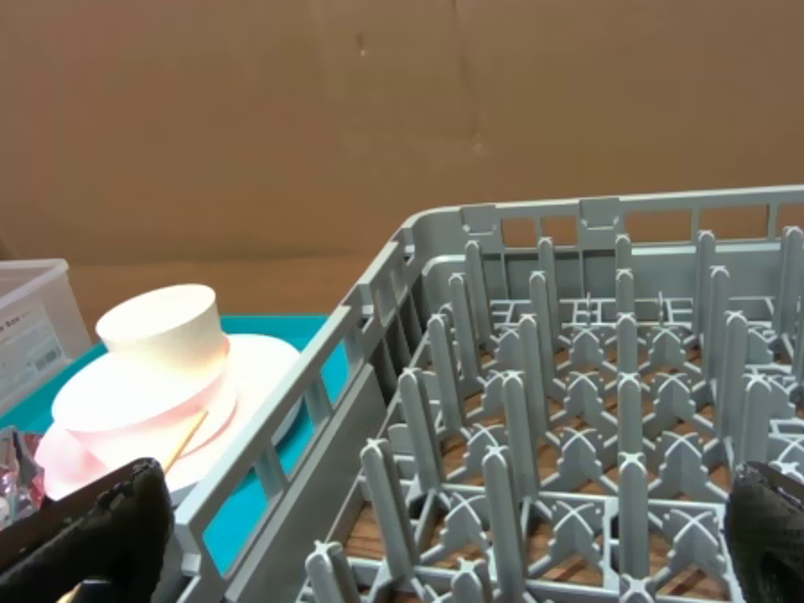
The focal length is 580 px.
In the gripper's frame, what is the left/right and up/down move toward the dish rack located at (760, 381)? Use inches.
right 5.3 in, then down 2.8 in

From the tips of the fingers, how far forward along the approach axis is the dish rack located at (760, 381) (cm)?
13.7 cm

